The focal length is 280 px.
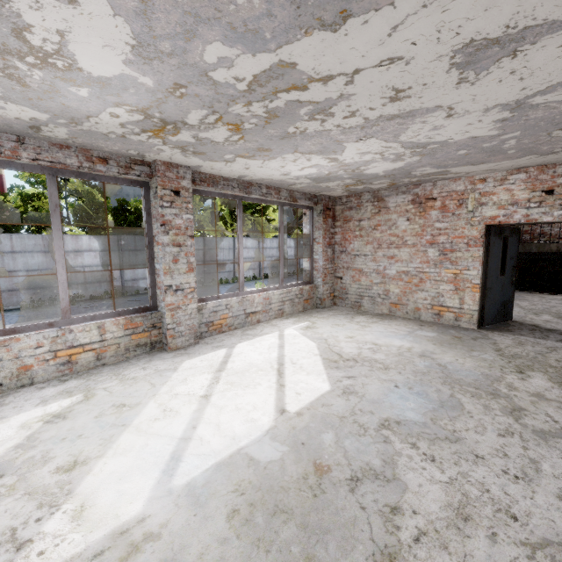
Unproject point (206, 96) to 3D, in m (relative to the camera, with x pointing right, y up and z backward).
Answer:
(-0.69, 1.72, -2.61)

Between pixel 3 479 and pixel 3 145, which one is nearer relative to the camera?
pixel 3 479

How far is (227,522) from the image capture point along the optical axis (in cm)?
187

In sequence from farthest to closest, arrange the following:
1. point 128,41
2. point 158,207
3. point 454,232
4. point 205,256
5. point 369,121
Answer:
point 205,256 > point 454,232 > point 158,207 > point 369,121 > point 128,41

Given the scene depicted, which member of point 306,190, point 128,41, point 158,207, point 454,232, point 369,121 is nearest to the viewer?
point 128,41

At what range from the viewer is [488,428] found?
2.79 meters

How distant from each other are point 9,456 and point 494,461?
13.8ft

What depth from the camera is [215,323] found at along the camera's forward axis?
18.9ft

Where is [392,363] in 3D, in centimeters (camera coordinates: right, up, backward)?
(172, -127, -430)

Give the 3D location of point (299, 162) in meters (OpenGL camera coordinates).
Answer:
(0.32, 2.00, -4.76)

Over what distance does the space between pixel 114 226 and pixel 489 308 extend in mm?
22517

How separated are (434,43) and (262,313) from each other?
5.53 metres

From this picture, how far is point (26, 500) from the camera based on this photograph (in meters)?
2.04

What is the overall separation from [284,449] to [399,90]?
11.2 ft

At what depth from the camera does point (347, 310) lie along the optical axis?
786 cm

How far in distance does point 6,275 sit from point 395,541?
19.1 meters

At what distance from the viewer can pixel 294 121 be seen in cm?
317

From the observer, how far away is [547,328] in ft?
19.6

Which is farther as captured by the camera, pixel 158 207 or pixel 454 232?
pixel 454 232

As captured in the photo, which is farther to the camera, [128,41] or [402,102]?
[402,102]

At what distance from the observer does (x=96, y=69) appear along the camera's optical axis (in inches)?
87.0

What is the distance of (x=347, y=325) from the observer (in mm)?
6398

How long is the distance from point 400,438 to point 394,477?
0.50 m
